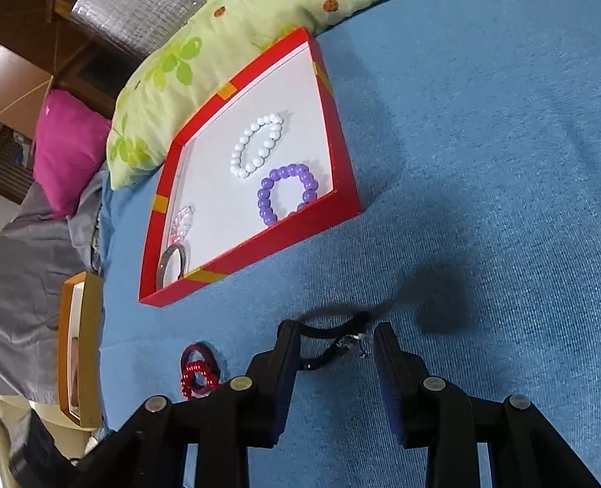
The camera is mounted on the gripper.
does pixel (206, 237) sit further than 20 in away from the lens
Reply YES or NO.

NO

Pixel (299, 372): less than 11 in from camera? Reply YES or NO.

YES

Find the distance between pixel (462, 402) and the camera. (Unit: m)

Approx. 0.062 m

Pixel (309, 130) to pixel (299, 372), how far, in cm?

Approx. 18.4 cm

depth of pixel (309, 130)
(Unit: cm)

Approx. 22.8 cm

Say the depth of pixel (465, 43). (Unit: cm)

Approx. 16.5 cm

